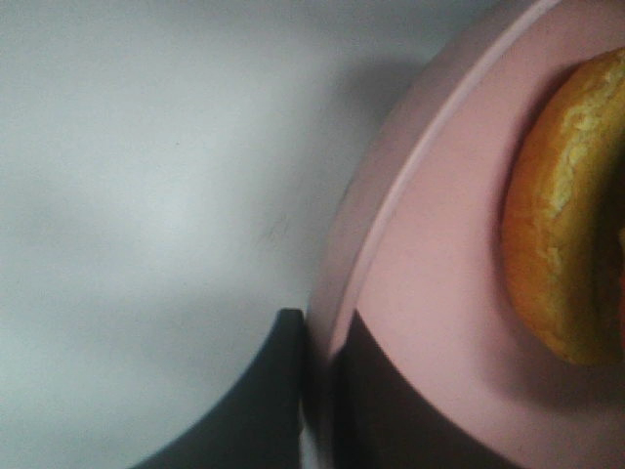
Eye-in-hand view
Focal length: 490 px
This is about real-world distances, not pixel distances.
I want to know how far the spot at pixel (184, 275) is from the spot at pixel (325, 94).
About 3.8 in.
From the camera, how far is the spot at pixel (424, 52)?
About 9.1 in.
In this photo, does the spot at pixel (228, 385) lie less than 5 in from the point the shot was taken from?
No.
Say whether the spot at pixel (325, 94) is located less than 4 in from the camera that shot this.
No.
